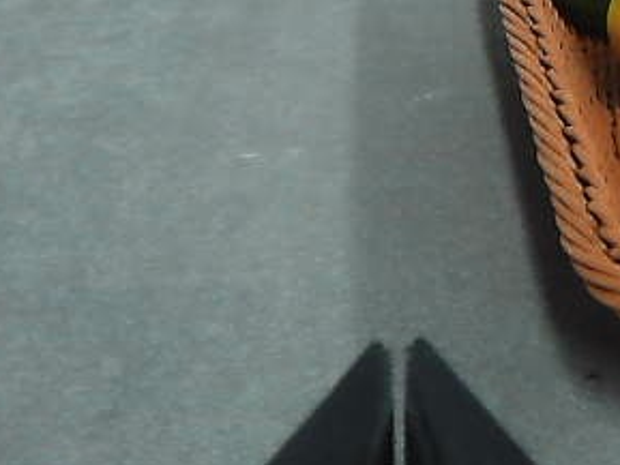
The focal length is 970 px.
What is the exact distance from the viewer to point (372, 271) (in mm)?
318

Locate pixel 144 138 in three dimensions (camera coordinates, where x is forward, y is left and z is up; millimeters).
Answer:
(396, 66, 38)

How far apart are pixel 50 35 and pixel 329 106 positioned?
0.158 meters

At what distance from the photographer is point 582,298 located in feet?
0.974

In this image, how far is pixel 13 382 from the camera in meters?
0.296

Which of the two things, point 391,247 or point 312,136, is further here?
point 312,136

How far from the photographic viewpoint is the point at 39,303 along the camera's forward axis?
323 mm

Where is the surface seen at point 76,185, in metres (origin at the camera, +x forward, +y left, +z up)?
(0.374, 0.087, 0.018)

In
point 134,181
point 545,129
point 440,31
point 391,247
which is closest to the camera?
point 545,129

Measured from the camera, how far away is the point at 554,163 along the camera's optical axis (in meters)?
0.250

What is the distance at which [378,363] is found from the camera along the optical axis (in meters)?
0.114

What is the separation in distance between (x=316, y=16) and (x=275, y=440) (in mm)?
260

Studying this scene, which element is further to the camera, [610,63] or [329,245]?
[610,63]

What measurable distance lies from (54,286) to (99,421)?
6.4 centimetres

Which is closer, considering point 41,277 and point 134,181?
point 41,277

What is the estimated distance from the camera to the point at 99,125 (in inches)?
16.02

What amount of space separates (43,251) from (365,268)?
0.363ft

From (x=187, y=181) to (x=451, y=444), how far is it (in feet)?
0.926

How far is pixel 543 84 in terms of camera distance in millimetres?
280

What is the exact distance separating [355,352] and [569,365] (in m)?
0.062

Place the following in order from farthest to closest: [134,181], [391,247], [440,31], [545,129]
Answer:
[440,31] > [134,181] > [391,247] > [545,129]

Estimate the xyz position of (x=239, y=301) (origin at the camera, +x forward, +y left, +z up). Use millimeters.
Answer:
(313, 22, -21)

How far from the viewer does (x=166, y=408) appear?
28.2 cm
